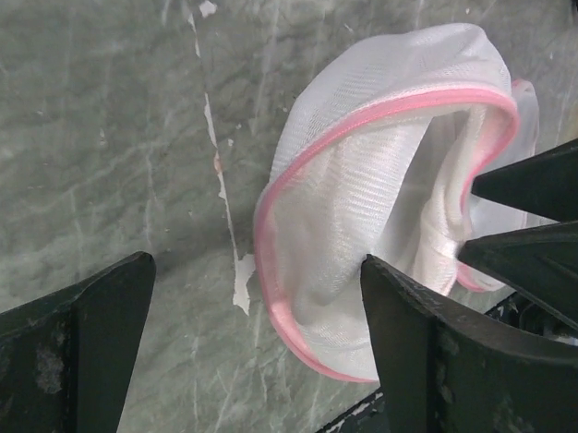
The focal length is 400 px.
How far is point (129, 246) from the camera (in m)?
0.176
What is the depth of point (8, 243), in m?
0.151
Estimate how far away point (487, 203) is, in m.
0.312
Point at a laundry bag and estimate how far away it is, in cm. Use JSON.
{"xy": [413, 116], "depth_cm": 14.1}
